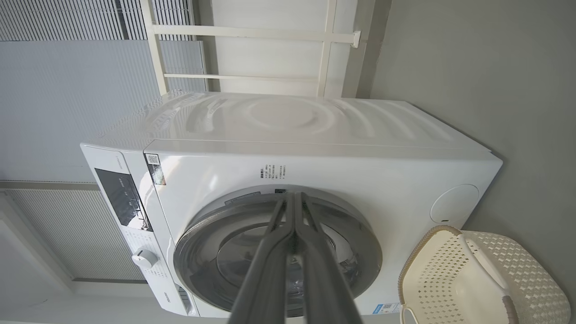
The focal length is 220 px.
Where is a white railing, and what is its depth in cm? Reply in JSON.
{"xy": [325, 36], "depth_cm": 98.4}
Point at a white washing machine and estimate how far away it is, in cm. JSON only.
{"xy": [199, 161], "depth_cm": 38.2}
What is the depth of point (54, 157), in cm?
127.7
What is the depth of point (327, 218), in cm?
39.4
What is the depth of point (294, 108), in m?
0.59
